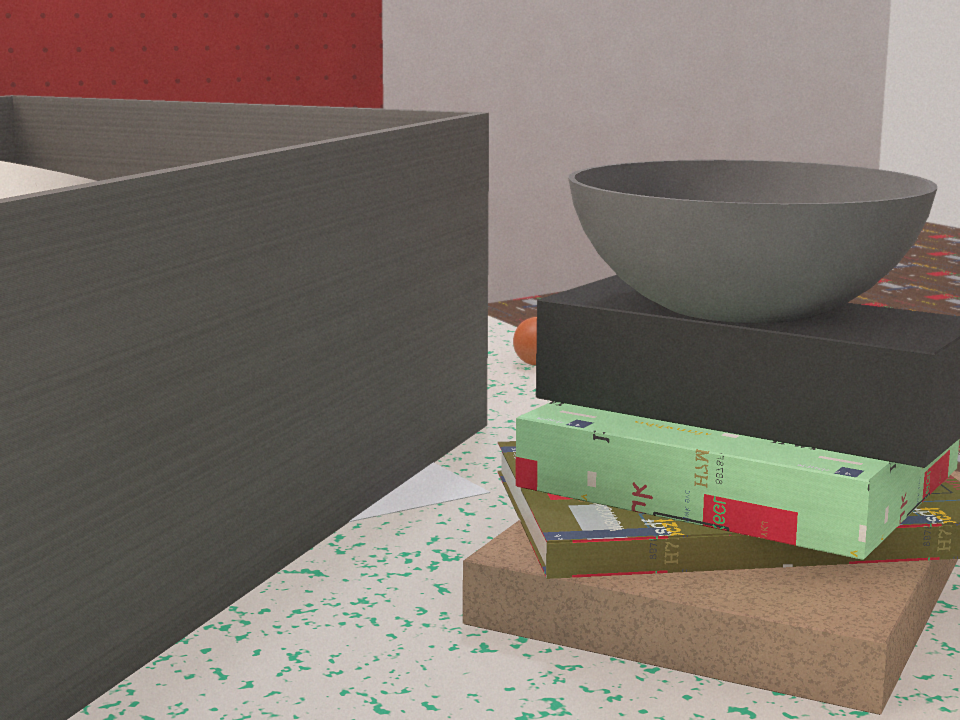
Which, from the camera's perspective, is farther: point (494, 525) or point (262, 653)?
point (494, 525)

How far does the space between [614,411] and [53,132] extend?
575mm

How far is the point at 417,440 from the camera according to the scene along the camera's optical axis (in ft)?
3.02

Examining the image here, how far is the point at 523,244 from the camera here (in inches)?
185.04

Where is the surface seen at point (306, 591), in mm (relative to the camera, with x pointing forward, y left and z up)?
(742, 89, -118)

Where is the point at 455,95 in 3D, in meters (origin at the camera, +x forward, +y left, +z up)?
(4.412, 0.075, 0.805)

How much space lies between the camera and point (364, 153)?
0.81 m

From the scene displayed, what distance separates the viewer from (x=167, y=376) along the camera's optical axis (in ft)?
2.14

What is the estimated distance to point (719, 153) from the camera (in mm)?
5203

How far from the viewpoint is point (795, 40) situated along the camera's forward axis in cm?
534.4

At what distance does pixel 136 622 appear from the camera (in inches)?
25.57

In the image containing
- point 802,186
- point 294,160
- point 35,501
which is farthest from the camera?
point 802,186

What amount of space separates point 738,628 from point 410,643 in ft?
0.51

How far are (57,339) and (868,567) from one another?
0.38m

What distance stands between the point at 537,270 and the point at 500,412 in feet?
12.19

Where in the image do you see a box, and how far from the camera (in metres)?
[759,371], 0.690 metres

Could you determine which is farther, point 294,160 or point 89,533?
point 294,160

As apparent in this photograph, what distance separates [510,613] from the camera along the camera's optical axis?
2.260ft
